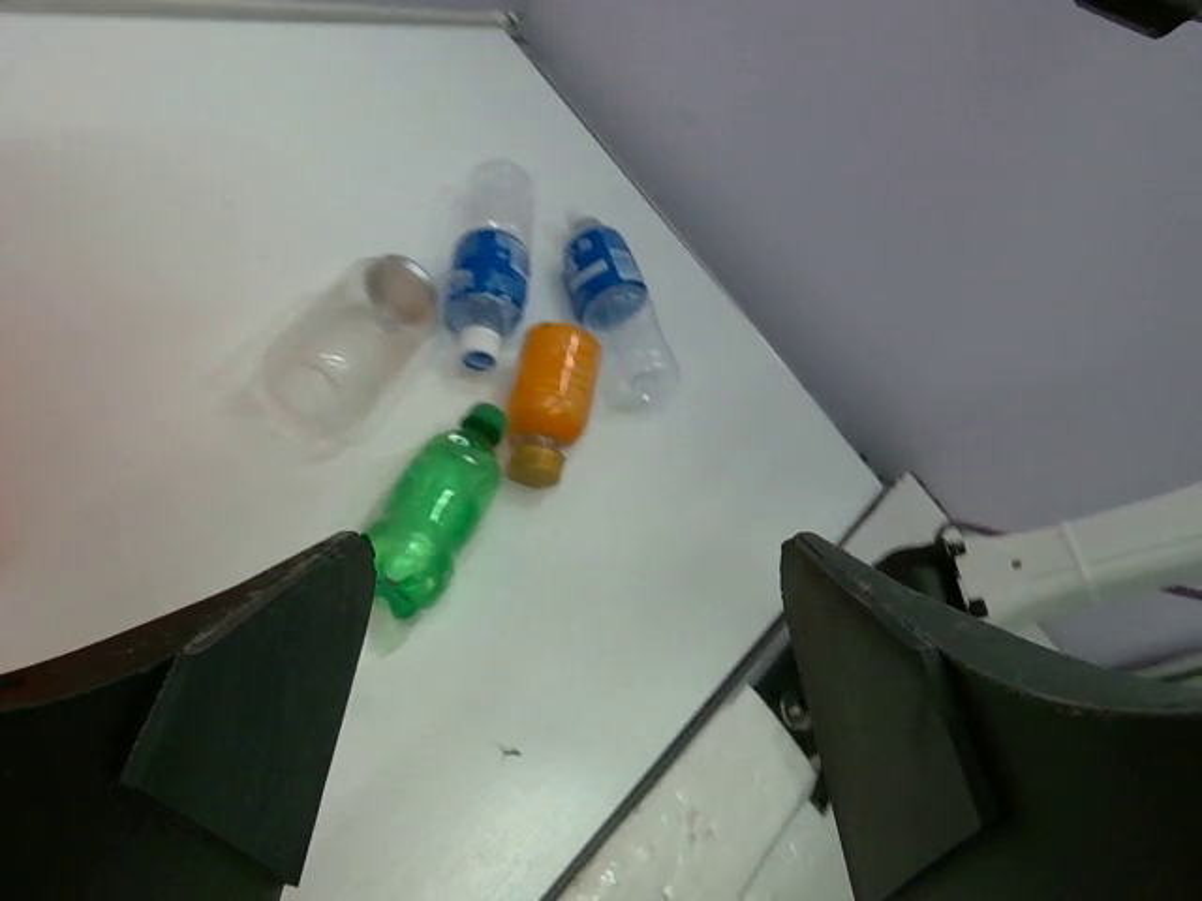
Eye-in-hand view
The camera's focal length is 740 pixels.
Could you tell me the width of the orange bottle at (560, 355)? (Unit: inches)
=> 2.2 inches
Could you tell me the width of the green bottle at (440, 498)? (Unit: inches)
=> 2.1 inches
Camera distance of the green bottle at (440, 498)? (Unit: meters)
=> 0.450 meters
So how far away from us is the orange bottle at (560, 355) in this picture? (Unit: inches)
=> 21.8 inches
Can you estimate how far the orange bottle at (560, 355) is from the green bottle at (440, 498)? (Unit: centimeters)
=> 16.0 centimeters
